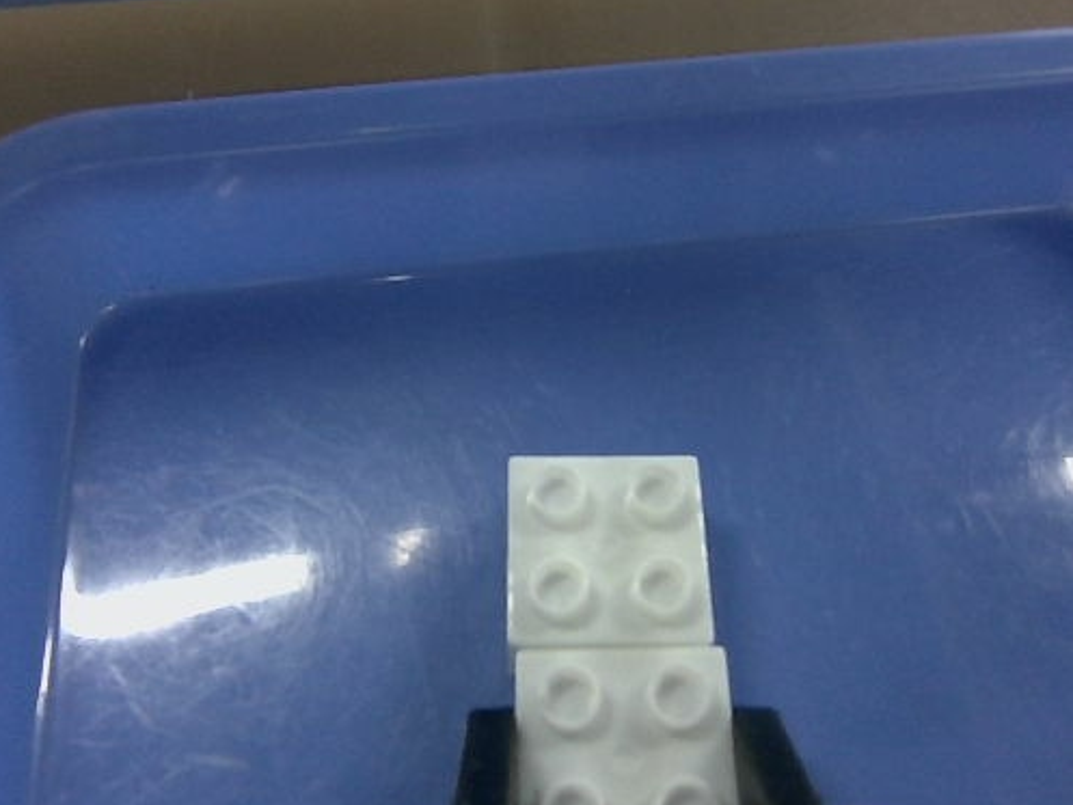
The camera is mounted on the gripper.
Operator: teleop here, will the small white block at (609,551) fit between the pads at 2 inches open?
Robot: Yes
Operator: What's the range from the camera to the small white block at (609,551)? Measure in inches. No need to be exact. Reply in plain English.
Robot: Maybe 6 inches.
